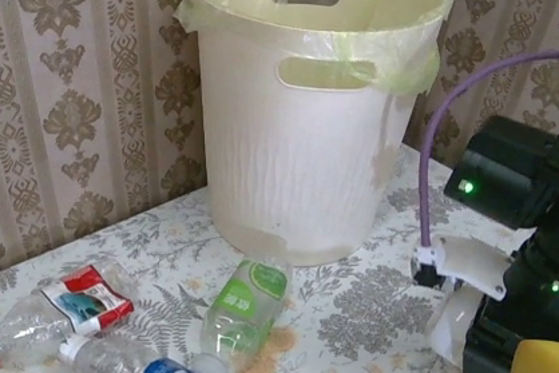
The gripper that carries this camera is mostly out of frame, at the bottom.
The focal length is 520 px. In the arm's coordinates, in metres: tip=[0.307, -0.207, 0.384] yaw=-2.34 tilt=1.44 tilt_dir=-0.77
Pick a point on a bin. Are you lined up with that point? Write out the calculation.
Bin: pixel (320, 50)
Going straight down, the gripper lands: below the image
Error right in the image: about 0.073 m
Error up in the image: about 0.376 m
Image right, in the arm's axes = (cos(yaw), sin(yaw)) = (cos(-2.34), sin(-2.34)) = (-0.696, -0.718)
Image up, in the arm's axes = (-sin(yaw), cos(yaw)) = (0.718, -0.696)
Move = error right * image right + error up * image up = 0.073 * (-0.696, -0.718) + 0.376 * (0.718, -0.696) = (0.219, -0.314) m
Goal = tip + move = (0.307, -0.207) + (0.219, -0.314) = (0.526, -0.521) m
Distance to move = sqrt(0.219^2 + (-0.314)^2) = 0.383 m
Lined up (within 0.02 m)? 0.383 >= 0.02, so no
